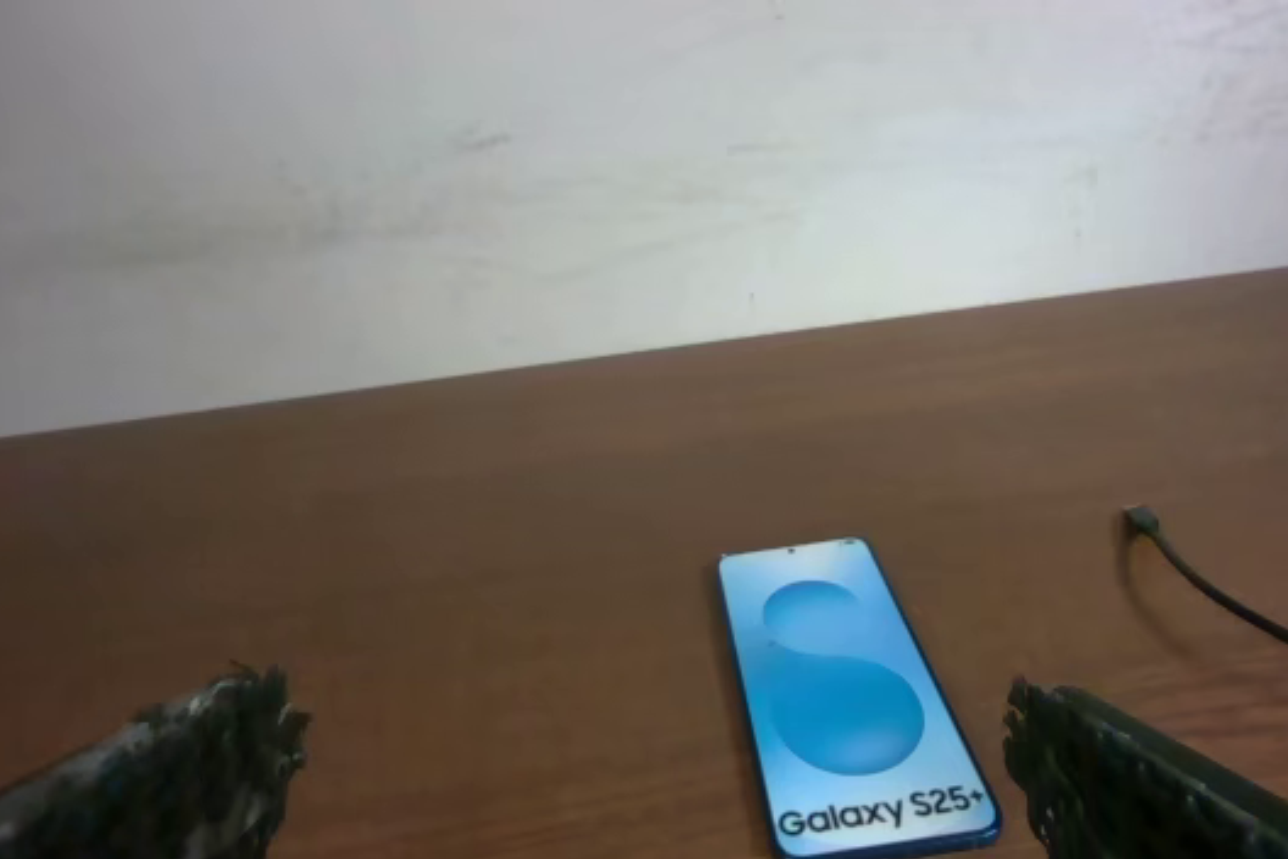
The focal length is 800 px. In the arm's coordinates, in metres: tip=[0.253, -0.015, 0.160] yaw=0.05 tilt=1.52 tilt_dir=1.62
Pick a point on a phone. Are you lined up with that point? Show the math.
Phone: pixel (872, 777)
Spot straight below the gripper: below the picture
Gap right in the picture ≈ 0.053 m
Gap up in the picture ≈ 0.117 m
Picture right, in the arm's axes = (cos(yaw), sin(yaw)) = (cos(0.05), sin(0.05)) = (0.999, 0.050)
Picture up, in the arm's axes = (-sin(yaw), cos(yaw)) = (-0.050, 0.999)
Move = gap right × picture right + gap up × picture up = 0.053 × (0.999, 0.050) + 0.117 × (-0.050, 0.999) = (0.047, 0.120) m
New position = tip + move = (0.253, -0.015) + (0.047, 0.120) = (0.300, 0.105) m
Length of the move = √(0.047² + 0.120²) = 0.129 m
Lined up (within 0.02 m)? 0.129 ≥ 0.02, so no
